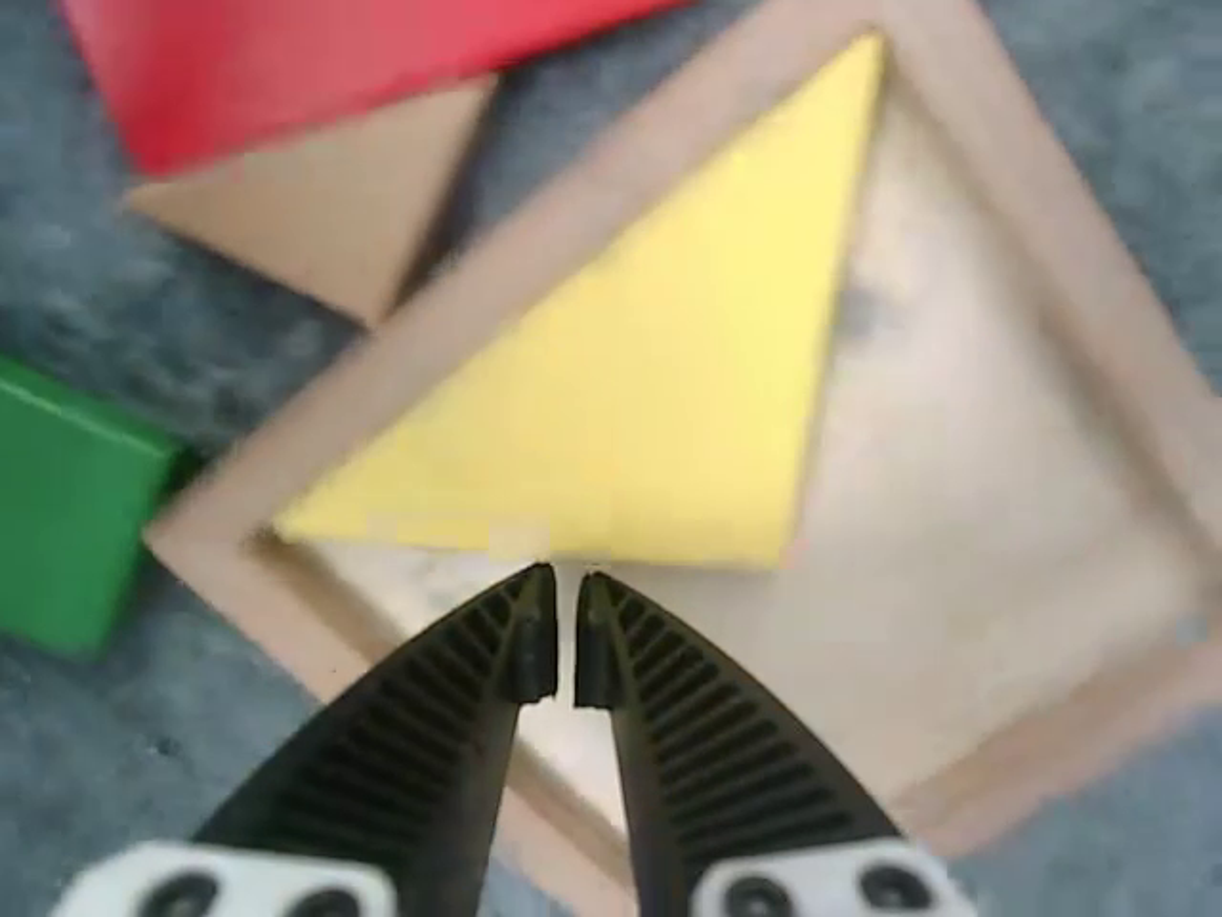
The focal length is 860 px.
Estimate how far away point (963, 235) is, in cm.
11.7
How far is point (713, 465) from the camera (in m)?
0.124
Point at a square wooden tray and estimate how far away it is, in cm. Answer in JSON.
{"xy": [554, 218], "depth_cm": 11.4}
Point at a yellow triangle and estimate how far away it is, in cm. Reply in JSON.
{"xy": [652, 402], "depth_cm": 12.1}
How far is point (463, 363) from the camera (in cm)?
11.9
